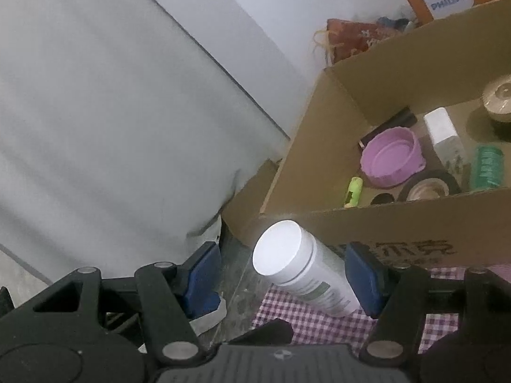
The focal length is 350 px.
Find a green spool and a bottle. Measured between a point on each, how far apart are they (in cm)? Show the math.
Green spool: at (488, 167), depth ≈ 26.4 cm
Bottle: at (300, 273), depth ≈ 26.1 cm
Offset in the image plane ≈ 18.1 cm
Depth offset = 26.4 - 26.1 = 0.3 cm
Straight-line distance = sqrt(offset in the image plane^2 + depth offset^2) = sqrt(18.1^2 + 0.3^2) = 18.1 cm
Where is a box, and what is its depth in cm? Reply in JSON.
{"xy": [474, 221], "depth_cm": 19.8}
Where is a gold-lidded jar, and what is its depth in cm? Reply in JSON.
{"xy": [509, 99], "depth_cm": 27.2}
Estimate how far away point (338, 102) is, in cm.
41.4
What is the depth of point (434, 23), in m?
0.312
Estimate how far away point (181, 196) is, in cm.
119.5
